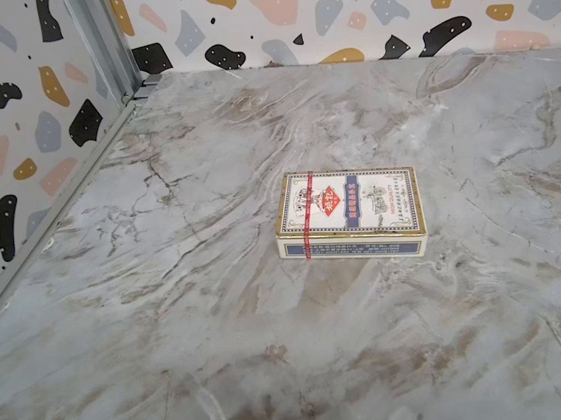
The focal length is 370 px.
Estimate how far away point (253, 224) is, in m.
0.26
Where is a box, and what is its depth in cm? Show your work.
Position in the image: (347, 213)
Edges: (279, 214), (422, 211)
Apparent span = sqrt((422 - 279)^2 + (214 - 211)^2) = 143 px
Real span: about 8.7 cm
Depth = focal length * real span / apparent span = 370 * 8.7 / 143 = 22.5 cm
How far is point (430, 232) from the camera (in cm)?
23.2
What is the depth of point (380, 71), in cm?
36.6
